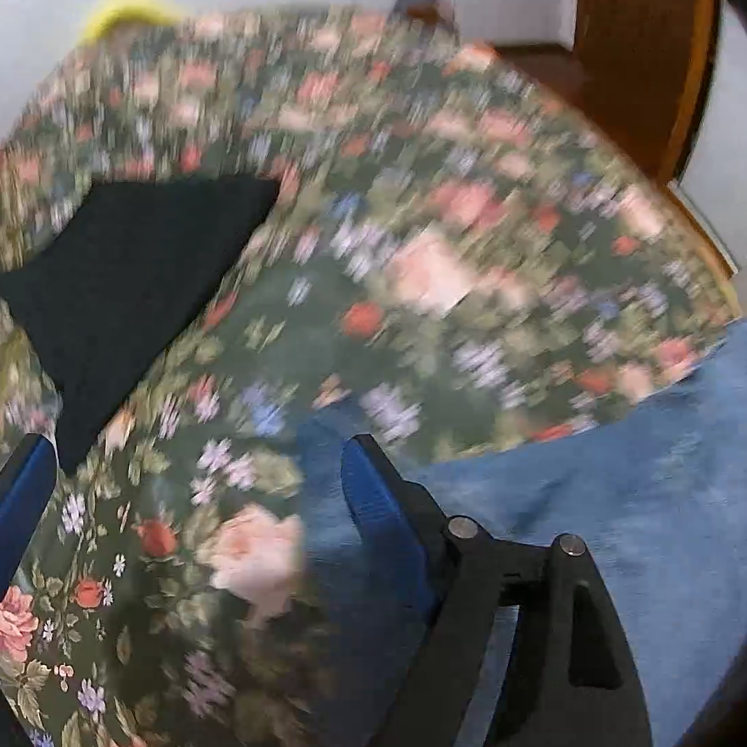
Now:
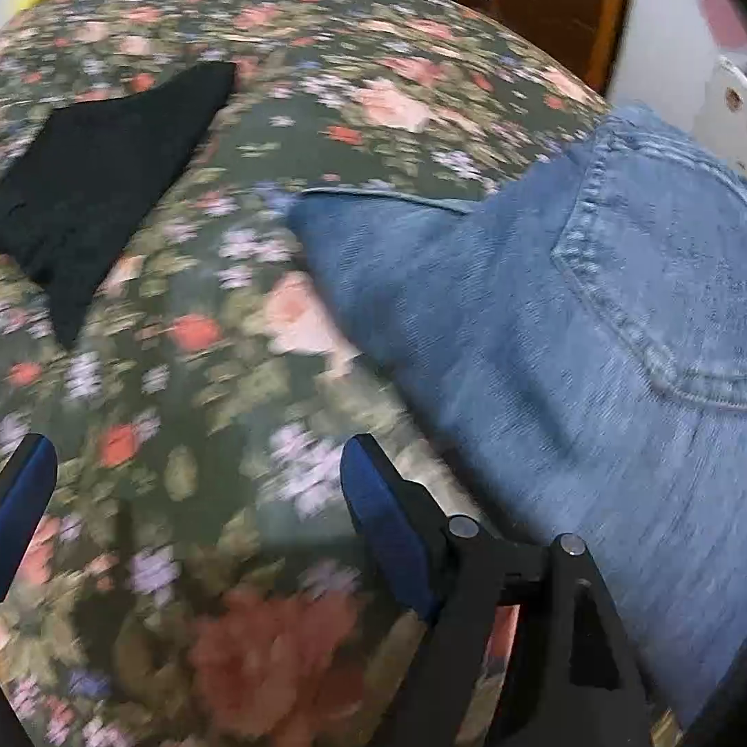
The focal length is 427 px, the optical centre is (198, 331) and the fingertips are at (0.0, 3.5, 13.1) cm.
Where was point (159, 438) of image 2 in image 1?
[114, 609]
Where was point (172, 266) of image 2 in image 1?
[149, 462]
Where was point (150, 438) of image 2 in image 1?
[108, 604]
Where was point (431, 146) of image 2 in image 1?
[458, 339]
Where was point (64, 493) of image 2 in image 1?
[46, 601]
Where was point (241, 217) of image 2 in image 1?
[223, 427]
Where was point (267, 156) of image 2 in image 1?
[268, 346]
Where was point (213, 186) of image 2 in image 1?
[208, 370]
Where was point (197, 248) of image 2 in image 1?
[173, 450]
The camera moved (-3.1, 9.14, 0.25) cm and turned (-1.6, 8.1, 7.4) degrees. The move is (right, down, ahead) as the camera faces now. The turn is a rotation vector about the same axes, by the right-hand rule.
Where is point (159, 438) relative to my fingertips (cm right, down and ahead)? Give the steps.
Match in image 1: (114, 609)
Lens distortion: too large to triangulate
Depth ≈ 16.8 cm
Right of the camera = (x - centre x) × depth / focal length = (159 - 198) × 16.8 / 427 = -1.5 cm
Down from the camera = (y - centre y) × depth / focal length = (438 - 331) × 16.8 / 427 = 4.2 cm
From the fingertips = (right, down, depth) - fingertips = (-1.5, 4.2, 16.8) - (0.0, 3.5, 13.1) = (-1.5, 0.7, 3.7) cm
Between the fingers? no
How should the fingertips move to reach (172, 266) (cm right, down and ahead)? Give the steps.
Match in image 1: (149, 462)
Lens distortion: small
Corrected for the turn = (149, 462) rotated by (1.6, -8.1, -7.4) degrees = (104, 461)
Parallax in y = 461 - 266 = 195 px
Pixels from centre = 461 - 331 = 130 px
Depth = (focal length × move down - pixels from centre × move ahead) / parallax = (427 × 9.14 - 130 × 0.25) / 195 = (3902.78 - 32.5) / 195 = 3870.28 / 195 = 19.8 cm
Right of the camera = (x - centre x) × depth / focal length = (172 - 198) × 19.8 / 427 = -1.2 cm
Down from the camera = (y - centre y) × depth / focal length = (266 - 331) × 19.8 / 427 = -3.0 cm
From the fingertips = (right, down, depth) - fingertips = (-1.2, -3.0, 19.8) - (0.0, 3.5, 13.1) = (-1.2, -6.5, 6.7) cm
Between the fingers? no
